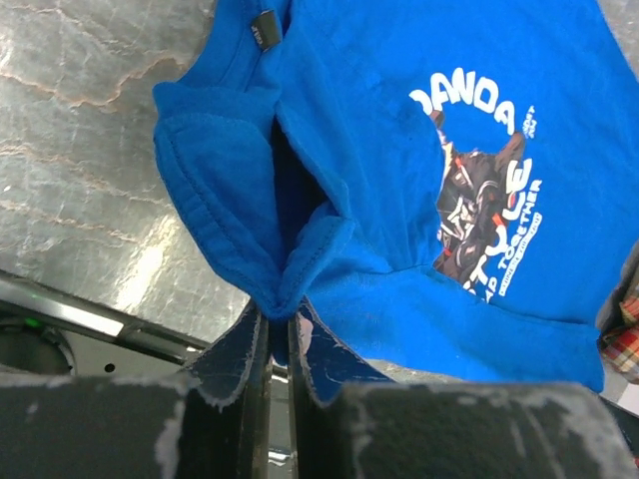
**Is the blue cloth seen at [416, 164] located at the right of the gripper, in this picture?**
Yep.

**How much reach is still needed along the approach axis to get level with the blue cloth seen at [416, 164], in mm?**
169 mm.

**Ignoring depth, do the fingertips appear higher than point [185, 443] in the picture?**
Yep.

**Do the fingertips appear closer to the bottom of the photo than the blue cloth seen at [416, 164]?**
Yep.

